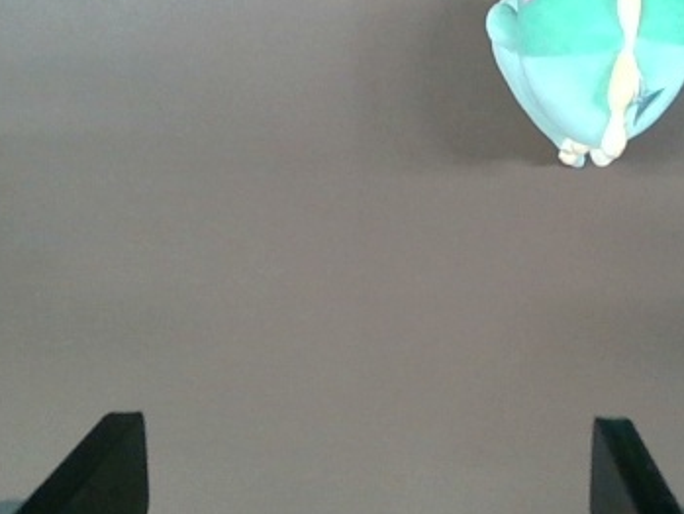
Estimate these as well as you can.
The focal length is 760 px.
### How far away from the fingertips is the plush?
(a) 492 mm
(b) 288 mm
b

